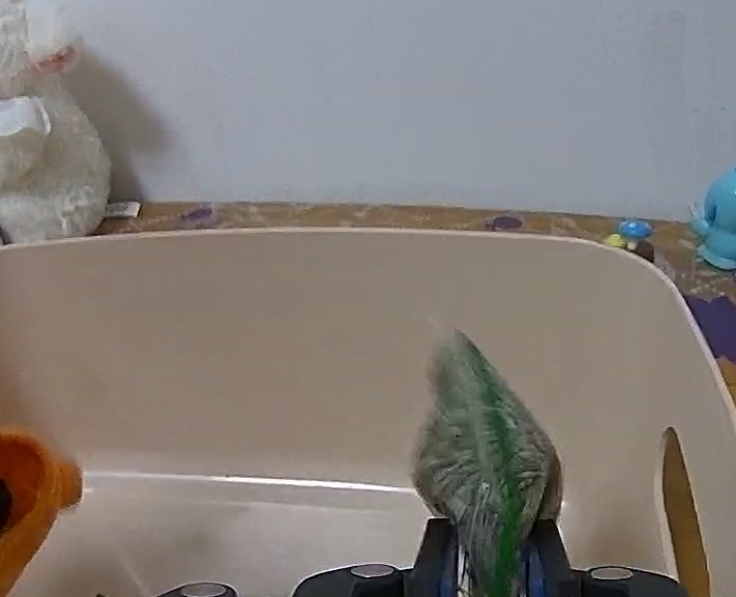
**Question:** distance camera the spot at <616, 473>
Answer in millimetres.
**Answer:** Approx. 271 millimetres

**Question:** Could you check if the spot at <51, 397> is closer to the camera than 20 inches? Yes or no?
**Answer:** Yes

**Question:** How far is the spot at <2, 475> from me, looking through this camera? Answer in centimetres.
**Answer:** Approx. 21.9 centimetres

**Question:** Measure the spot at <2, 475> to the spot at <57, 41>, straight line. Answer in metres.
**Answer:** Approx. 0.405 metres

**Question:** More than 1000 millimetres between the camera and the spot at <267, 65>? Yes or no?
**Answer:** No

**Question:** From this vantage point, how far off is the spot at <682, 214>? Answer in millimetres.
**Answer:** Approx. 563 millimetres

